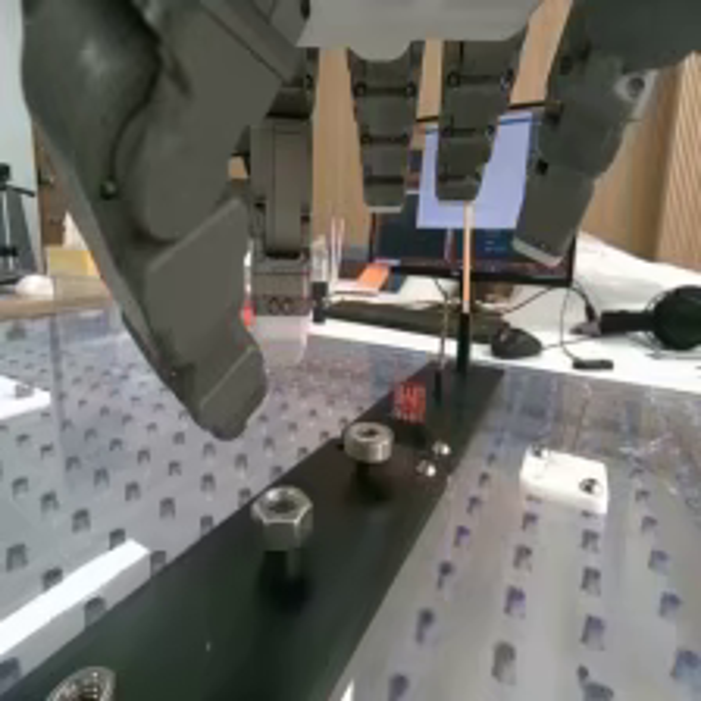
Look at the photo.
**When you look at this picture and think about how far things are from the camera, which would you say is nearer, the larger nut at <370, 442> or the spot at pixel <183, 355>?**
the spot at pixel <183, 355>

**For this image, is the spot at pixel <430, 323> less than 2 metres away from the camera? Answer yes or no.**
yes

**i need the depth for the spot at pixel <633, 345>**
0.881 metres

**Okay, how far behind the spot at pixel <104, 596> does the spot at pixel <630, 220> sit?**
2.191 metres

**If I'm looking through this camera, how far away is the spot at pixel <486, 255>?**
1.058 metres

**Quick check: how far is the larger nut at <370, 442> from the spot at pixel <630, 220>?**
2.677 metres

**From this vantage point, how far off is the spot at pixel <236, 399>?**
0.102 metres

